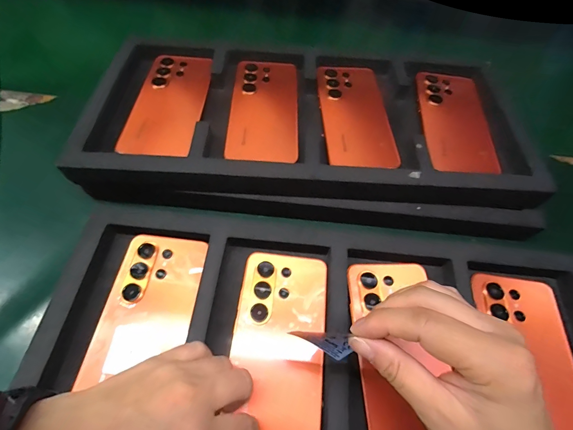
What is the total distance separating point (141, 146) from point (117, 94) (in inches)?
3.35

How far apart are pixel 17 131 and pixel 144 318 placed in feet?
1.022

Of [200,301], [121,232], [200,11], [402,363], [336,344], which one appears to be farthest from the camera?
[200,11]

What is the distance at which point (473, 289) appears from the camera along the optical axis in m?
0.292

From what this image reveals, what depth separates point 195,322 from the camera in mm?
254

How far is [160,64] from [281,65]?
15.3 centimetres

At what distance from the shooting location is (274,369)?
0.252 meters

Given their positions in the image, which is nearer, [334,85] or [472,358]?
[472,358]

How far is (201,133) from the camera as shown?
0.313 meters

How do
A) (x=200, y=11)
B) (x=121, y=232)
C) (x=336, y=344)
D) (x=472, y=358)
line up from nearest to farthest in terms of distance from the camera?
1. (x=472, y=358)
2. (x=336, y=344)
3. (x=121, y=232)
4. (x=200, y=11)

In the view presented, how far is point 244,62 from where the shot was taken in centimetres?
39.6

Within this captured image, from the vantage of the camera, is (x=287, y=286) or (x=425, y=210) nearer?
(x=287, y=286)

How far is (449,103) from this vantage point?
0.378 m

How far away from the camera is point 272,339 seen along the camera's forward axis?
0.261 meters

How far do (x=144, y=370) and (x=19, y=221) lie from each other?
0.840 ft

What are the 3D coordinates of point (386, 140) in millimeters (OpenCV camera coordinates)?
(112, -83, 338)

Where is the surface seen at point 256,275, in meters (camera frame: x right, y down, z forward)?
(-0.028, 0.057, 0.287)

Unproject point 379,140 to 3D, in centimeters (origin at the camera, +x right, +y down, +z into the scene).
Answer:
(10.3, -8.3, 33.9)

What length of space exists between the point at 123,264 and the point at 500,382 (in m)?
0.291

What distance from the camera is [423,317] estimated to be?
0.149 meters

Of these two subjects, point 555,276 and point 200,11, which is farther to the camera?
point 200,11

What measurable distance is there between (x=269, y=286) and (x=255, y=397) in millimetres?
89

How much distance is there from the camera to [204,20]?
42.71 inches
